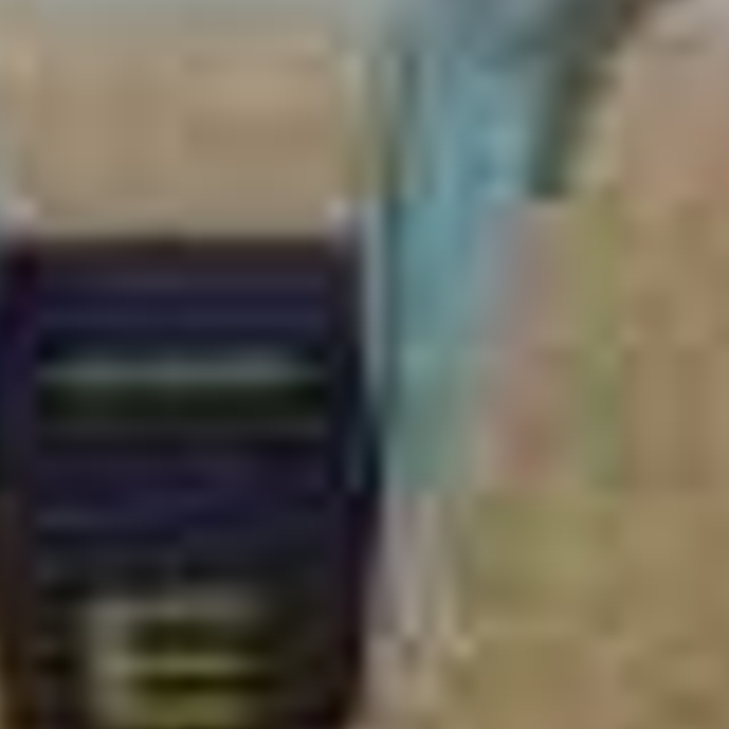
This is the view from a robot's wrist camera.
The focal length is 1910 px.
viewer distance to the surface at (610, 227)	0.346 meters
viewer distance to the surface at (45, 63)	0.369 meters
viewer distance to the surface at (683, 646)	0.283 meters
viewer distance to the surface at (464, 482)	0.302 meters
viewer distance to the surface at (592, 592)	0.289 meters
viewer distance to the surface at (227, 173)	0.350 meters
